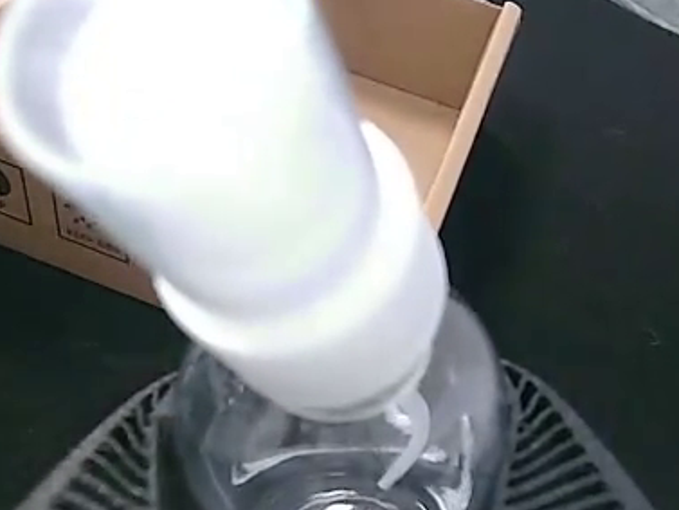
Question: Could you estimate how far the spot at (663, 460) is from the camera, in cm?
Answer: 23.7 centimetres.

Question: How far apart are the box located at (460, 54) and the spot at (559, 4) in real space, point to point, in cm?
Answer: 11.1 centimetres.

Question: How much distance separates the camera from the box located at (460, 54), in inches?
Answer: 12.3 inches.

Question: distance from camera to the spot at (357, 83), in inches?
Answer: 13.0 inches.

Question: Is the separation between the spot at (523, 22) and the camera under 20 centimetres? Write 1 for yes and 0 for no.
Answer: 0

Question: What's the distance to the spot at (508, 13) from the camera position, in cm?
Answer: 29.0 centimetres.

